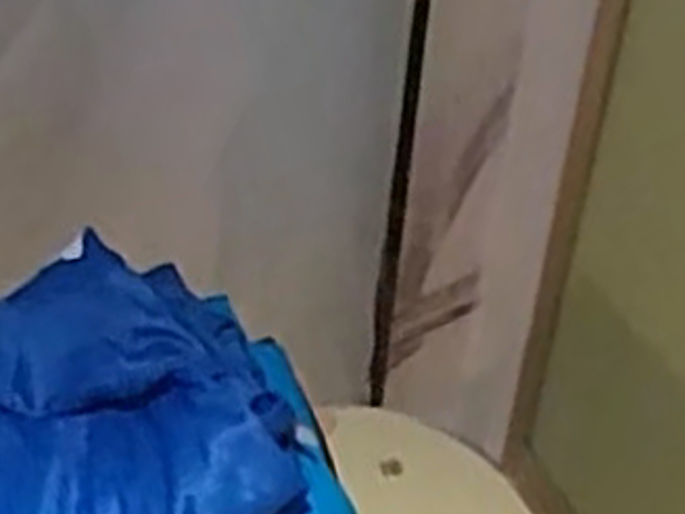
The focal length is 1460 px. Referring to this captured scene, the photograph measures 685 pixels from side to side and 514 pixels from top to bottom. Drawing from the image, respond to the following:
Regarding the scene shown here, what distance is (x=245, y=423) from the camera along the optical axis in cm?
75.1

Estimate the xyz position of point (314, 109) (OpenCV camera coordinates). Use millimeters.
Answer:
(-24, -124, 1232)

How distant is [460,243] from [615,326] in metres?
0.182

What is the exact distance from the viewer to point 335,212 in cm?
130.6

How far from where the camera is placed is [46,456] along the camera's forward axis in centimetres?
78.0

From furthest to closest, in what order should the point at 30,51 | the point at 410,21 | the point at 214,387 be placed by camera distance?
1. the point at 410,21
2. the point at 30,51
3. the point at 214,387

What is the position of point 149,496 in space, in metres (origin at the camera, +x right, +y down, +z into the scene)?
(-0.101, 0.124, 0.753)

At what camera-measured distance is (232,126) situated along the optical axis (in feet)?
3.971

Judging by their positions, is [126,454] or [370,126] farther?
[370,126]

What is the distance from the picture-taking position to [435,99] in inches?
53.85

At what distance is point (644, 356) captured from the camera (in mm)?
1500

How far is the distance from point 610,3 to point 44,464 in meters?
0.735

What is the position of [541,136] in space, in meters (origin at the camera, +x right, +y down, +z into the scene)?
(0.191, -0.115, 1.406)

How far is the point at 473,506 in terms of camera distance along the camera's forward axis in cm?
109.5

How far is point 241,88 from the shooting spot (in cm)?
118.7

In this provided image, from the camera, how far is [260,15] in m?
1.141

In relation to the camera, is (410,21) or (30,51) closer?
(30,51)

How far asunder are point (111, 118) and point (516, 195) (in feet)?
1.519

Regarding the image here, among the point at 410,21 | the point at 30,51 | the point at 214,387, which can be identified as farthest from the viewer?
the point at 410,21

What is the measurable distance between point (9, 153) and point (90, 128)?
68 millimetres

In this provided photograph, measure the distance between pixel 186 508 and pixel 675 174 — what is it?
2.685 feet

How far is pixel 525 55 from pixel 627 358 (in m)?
0.357

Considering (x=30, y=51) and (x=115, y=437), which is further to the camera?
(x=30, y=51)
